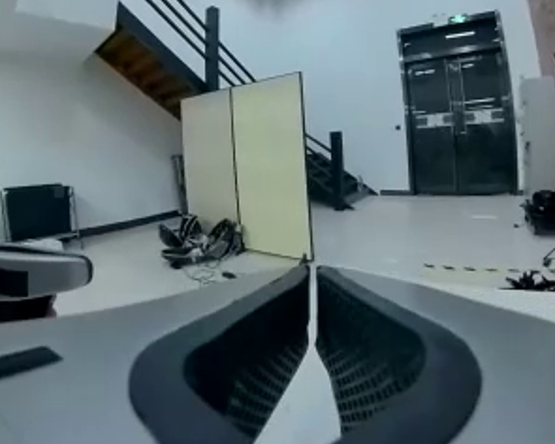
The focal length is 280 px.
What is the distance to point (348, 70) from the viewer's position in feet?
16.41

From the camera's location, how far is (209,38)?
344.8 cm

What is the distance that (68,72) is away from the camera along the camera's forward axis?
125.10 inches

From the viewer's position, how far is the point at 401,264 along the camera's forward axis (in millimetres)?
2504

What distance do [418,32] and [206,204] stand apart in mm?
4726

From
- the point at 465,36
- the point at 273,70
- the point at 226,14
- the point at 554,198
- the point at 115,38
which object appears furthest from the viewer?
the point at 273,70

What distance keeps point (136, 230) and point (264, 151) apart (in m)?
2.58

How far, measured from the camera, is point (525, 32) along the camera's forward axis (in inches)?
112.58

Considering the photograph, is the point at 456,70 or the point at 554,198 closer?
the point at 554,198

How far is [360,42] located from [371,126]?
1.77 m

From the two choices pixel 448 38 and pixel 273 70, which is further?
pixel 273 70

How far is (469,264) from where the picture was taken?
87.13 inches

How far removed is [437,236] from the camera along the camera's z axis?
9.786 feet

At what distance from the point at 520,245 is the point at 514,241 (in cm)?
12.0

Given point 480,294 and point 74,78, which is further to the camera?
point 74,78

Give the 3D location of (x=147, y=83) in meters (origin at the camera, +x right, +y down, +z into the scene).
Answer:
(-2.116, -2.037, 3.939)

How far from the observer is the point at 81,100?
3.42 meters

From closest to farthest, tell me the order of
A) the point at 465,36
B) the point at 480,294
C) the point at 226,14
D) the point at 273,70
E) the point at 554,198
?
the point at 480,294
the point at 554,198
the point at 465,36
the point at 226,14
the point at 273,70

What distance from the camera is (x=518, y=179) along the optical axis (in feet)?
12.50

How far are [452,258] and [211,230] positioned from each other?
103.59 inches

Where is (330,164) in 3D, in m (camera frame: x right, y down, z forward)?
(0.954, -1.019, 5.026)

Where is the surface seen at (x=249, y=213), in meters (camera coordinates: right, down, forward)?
(-0.303, -0.085, 3.098)

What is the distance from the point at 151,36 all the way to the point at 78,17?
1.03 m
